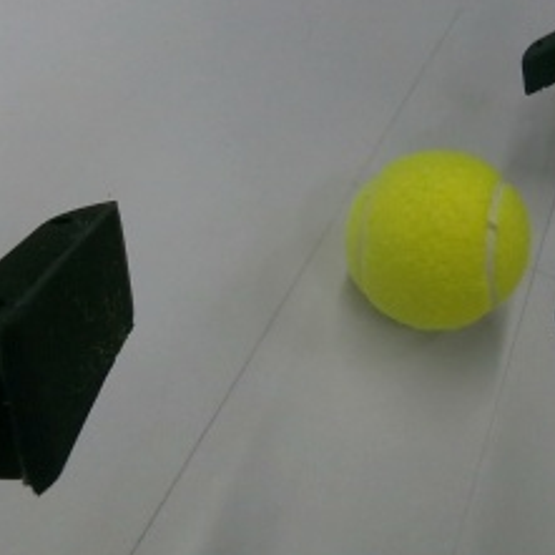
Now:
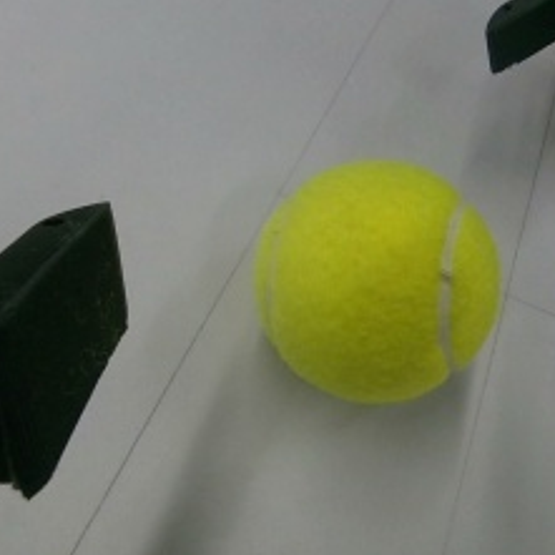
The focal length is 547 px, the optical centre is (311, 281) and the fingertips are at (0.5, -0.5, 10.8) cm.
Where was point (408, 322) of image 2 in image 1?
[464, 256]
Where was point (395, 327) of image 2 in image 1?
[455, 259]
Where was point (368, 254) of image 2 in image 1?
[437, 207]
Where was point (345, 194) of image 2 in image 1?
[420, 168]
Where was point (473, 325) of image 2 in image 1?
[511, 264]
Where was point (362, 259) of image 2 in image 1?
[433, 211]
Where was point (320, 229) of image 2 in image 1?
[402, 192]
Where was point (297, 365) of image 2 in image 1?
[377, 295]
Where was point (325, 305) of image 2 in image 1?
[404, 243]
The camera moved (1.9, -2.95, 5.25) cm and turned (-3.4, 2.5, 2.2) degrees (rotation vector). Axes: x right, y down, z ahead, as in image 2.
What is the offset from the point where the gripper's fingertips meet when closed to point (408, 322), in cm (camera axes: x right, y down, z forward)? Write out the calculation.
Same point in image 1: (464, 256)
Lens distortion: small
Without the rotation = (464, 256) rotated by (3.4, -2.5, -2.2) degrees = (438, 218)
Parallax in y = 218 − 322 = -104 px
Pixels from centre = 218 − 281 = -63 px
Depth = (focal length × move down − pixels from centre × move ahead) ÷ parallax = (547 × (-2.95) − (-63) × 5.25) ÷ (-104) = (-1613.65 − (-330.75)) ÷ (-104) = -1282.9 ÷ (-104) = 12.3 cm
Right of the camera = (x − centre x) × depth ÷ focal length = (408 − 311) × 12.3 ÷ 547 = 2.2 cm
Down from the camera = (y − centre y) × depth ÷ focal length = (322 − 281) × 12.3 ÷ 547 = 0.9 cm
Offset = (right, down, depth) − fingertips = (2.2, 0.9, 12.3) − (0.5, -0.5, 10.8) = (1.7, 1.4, 1.5) cm
Between the fingers? maybe
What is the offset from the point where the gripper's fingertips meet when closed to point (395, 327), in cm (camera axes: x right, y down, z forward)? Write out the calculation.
Same point in image 1: (455, 259)
Lens distortion: small
Without the rotation = (455, 259) rotated by (3.4, -2.5, -2.2) degrees = (429, 222)
Parallax in y = 222 − 327 = -105 px
Pixels from centre = 222 − 281 = -59 px
Depth = (focal length × move down − pixels from centre × move ahead) ÷ parallax = (547 × (-2.95) − (-59) × 5.25) ÷ (-105) = (-1613.65 − (-309.75)) ÷ (-105) = -1303.9 ÷ (-105) = 12.4 cm
Right of the camera = (x − centre x) × depth ÷ focal length = (395 − 311) × 12.4 ÷ 547 = 1.9 cm
Down from the camera = (y − centre y) × depth ÷ focal length = (327 − 281) × 12.4 ÷ 547 = 1.0 cm
Offset = (right, down, depth) − fingertips = (1.9, 1.0, 12.4) − (0.5, -0.5, 10.8) = (1.4, 1.5, 1.6) cm
Between the fingers? no
